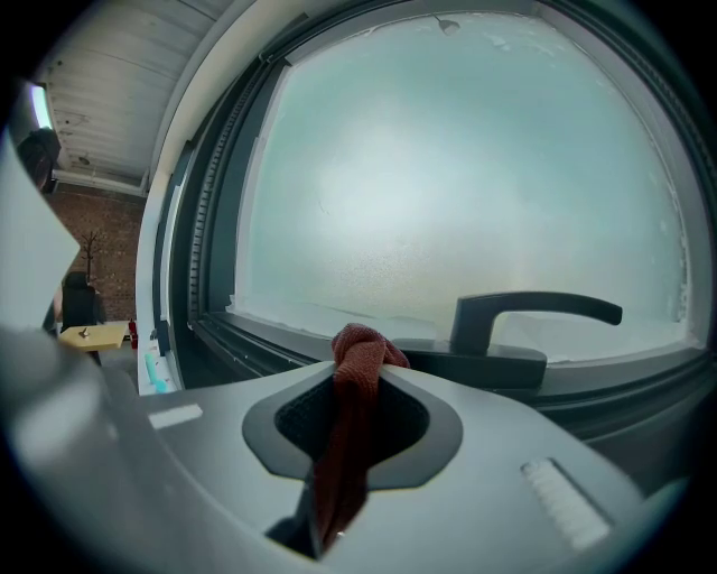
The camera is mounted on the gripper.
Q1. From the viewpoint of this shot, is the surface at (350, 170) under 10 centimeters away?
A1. no

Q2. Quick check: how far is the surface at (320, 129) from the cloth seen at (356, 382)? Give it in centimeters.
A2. 32.8 centimeters

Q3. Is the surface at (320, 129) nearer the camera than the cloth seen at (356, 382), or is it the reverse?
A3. the cloth seen at (356, 382)

